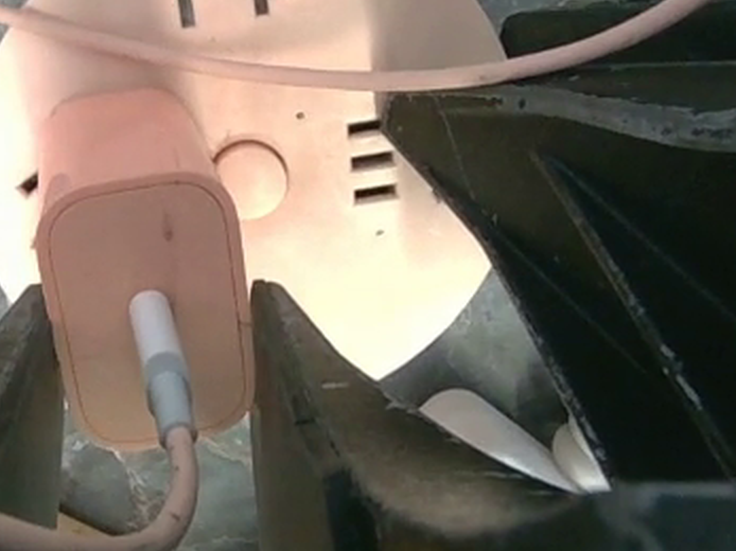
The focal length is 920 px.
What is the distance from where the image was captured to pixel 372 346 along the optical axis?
0.185 m

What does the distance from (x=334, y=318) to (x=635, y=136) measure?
0.082 metres

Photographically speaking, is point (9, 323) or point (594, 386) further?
point (594, 386)

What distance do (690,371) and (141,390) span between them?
6.9 centimetres

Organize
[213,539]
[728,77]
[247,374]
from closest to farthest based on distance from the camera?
[728,77], [247,374], [213,539]

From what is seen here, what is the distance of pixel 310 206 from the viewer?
16.9 centimetres

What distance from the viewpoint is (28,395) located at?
0.100m

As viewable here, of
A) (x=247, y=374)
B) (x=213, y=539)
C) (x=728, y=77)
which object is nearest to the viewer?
(x=728, y=77)

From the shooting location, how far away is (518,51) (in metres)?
0.162

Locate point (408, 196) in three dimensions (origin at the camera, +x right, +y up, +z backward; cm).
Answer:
(0.7, 1.5, -17.3)

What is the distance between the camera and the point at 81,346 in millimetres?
121

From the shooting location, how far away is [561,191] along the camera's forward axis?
5.17 inches

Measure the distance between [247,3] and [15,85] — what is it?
42 mm

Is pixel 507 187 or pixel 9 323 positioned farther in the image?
pixel 507 187

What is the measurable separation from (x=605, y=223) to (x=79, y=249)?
68 millimetres

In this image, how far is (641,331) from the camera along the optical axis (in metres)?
0.125

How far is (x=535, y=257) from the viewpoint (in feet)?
0.481

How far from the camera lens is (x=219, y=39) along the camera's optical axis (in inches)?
6.02

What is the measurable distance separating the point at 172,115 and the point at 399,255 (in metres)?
0.055

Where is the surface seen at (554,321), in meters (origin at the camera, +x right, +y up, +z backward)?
(0.026, -0.006, -0.144)

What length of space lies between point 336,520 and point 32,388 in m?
0.043

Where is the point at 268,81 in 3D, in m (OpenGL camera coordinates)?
(-0.017, 0.034, -0.157)

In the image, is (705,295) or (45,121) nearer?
(705,295)
